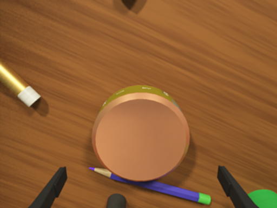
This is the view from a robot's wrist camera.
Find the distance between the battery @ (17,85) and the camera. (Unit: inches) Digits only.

7.9

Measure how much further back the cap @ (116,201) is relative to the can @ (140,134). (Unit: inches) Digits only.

1.9

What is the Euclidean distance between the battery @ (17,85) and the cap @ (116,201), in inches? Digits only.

5.9

